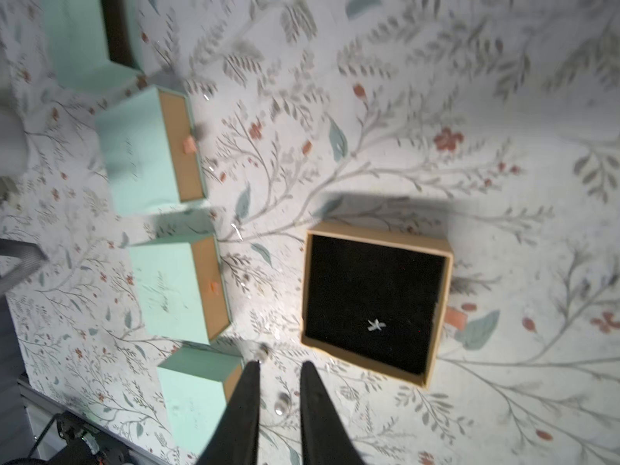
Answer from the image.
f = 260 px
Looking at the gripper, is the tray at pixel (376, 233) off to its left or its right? right
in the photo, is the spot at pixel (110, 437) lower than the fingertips yes
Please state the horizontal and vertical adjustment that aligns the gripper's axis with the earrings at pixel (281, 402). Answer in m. left: 0.002 meters, down: 0.173 meters
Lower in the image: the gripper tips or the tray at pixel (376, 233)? the gripper tips
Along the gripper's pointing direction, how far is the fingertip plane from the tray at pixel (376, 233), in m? about 0.100 meters
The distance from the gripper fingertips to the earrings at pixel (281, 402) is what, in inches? about 7.8 inches
